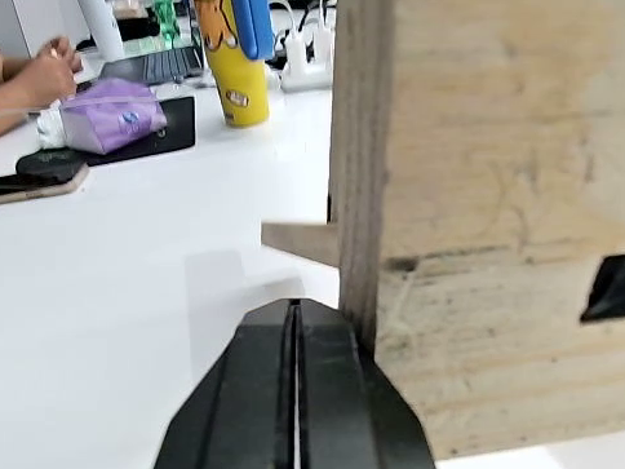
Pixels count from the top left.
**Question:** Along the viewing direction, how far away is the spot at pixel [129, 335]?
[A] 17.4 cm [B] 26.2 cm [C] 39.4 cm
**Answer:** [B] 26.2 cm

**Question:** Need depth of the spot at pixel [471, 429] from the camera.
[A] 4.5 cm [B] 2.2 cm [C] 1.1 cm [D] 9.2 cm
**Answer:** [D] 9.2 cm

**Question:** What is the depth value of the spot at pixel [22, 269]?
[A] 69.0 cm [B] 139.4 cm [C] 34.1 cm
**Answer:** [C] 34.1 cm

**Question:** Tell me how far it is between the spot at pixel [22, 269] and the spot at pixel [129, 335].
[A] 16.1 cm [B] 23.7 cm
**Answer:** [A] 16.1 cm

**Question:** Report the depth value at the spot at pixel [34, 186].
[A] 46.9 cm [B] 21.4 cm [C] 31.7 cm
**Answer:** [A] 46.9 cm

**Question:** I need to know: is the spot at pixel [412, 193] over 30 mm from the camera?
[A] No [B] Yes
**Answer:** [B] Yes

